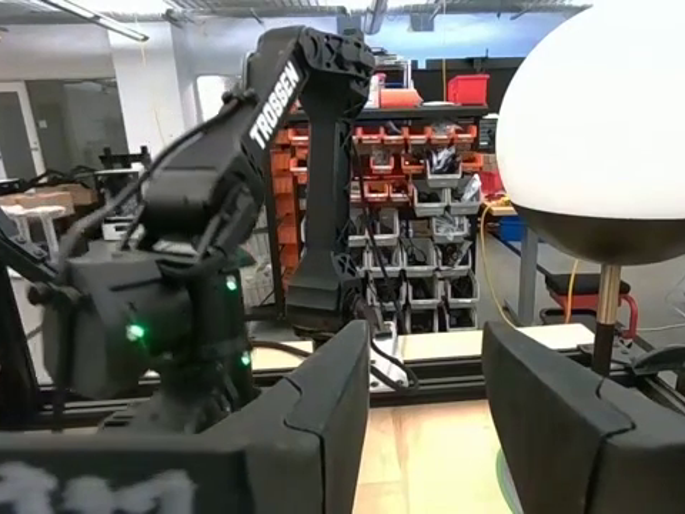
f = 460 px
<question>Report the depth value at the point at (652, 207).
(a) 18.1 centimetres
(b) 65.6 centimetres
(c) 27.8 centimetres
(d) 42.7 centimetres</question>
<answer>c</answer>
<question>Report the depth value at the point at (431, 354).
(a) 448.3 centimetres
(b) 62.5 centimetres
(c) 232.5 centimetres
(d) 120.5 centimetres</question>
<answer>b</answer>
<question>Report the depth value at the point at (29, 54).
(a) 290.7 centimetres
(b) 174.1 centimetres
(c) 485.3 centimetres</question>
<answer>c</answer>
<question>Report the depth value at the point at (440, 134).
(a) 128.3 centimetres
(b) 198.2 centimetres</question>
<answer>b</answer>
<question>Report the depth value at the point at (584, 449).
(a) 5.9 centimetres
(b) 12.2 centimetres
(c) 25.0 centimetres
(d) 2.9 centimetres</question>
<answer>a</answer>
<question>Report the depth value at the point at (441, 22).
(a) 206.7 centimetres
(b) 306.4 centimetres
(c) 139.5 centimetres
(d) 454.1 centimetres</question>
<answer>d</answer>
